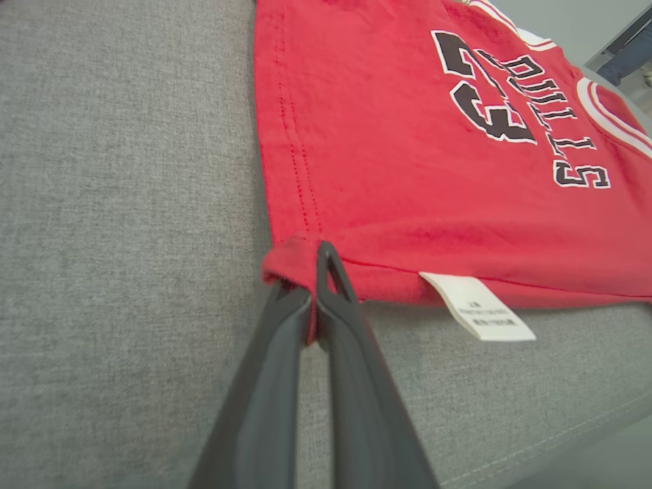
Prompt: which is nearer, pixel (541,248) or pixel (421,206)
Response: pixel (421,206)

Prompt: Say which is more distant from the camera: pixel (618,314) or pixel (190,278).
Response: pixel (618,314)

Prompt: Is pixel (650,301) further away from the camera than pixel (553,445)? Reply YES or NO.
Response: YES

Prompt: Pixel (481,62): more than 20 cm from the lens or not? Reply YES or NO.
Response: YES

